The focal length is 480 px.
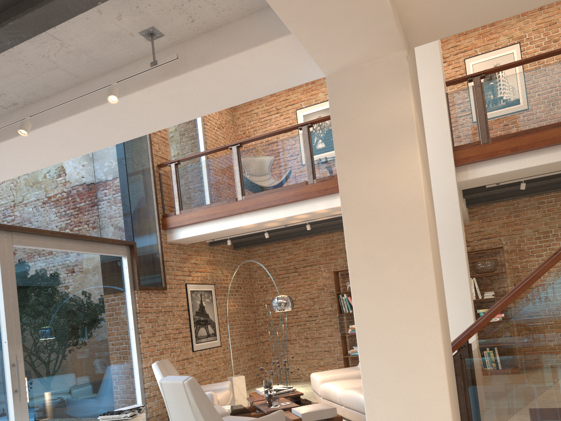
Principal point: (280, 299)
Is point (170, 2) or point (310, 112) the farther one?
point (310, 112)

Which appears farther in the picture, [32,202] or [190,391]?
[32,202]

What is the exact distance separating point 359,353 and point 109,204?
5.85m

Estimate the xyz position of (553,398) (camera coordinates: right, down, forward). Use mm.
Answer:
(1532, 556, 2678)

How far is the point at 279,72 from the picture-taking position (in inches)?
111

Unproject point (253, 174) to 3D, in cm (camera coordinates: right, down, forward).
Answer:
(-41, -188, 720)

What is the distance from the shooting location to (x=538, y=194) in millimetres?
7634

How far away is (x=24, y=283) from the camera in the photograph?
5.51m

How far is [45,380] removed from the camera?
18.4 ft

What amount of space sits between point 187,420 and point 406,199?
2.85 meters

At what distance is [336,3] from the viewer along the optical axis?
2.04m

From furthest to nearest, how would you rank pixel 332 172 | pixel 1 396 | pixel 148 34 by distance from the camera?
pixel 332 172, pixel 1 396, pixel 148 34

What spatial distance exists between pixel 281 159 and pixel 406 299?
16.3 ft

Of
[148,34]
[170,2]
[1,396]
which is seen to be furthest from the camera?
[1,396]

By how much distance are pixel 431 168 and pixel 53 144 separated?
4.40 m

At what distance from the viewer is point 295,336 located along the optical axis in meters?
10.1

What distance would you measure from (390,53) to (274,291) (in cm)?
789

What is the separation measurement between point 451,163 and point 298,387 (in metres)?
5.11

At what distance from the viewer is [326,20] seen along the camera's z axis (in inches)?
85.0

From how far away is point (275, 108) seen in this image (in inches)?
402

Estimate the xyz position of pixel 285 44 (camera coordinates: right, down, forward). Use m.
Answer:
(0.02, -1.35, 2.53)

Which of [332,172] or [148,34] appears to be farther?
[332,172]

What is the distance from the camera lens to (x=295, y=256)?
10.1 metres
